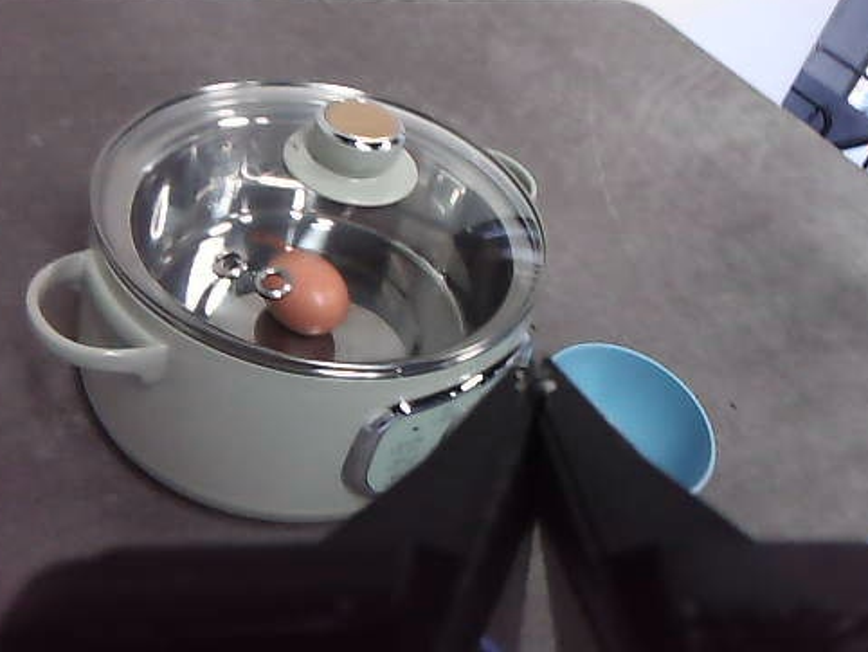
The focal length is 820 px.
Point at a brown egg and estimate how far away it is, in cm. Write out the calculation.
Location: (314, 308)
Edges: (308, 251), (308, 335)
Size in the image = 335 - 251 = 84 px
True size ≈ 4.8 cm
Depth = focal length * true size / size in the image = 820 * 4.8 / 84 = 46.9 cm
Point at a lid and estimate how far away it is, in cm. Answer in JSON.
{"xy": [242, 184], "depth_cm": 49.6}
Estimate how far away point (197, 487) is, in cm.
40.0
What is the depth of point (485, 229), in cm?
51.3
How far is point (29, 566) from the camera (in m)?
0.387
